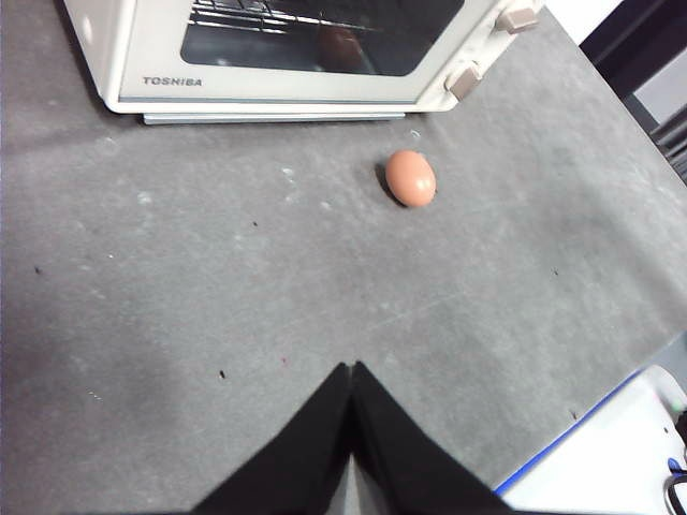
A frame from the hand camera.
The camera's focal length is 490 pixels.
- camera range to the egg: 45.6 cm
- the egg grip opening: 4.7 cm
